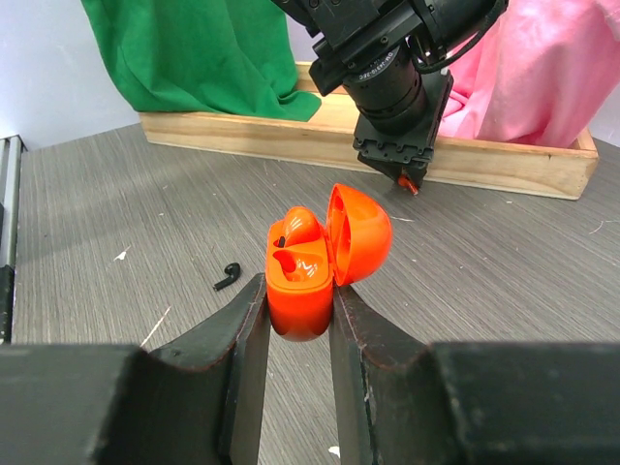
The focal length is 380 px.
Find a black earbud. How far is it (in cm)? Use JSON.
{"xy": [230, 280], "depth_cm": 34.6}
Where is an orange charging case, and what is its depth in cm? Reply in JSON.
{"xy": [301, 291], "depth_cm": 10.8}
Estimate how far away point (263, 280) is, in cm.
13.7
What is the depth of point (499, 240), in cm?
37.0
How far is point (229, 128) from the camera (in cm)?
49.9
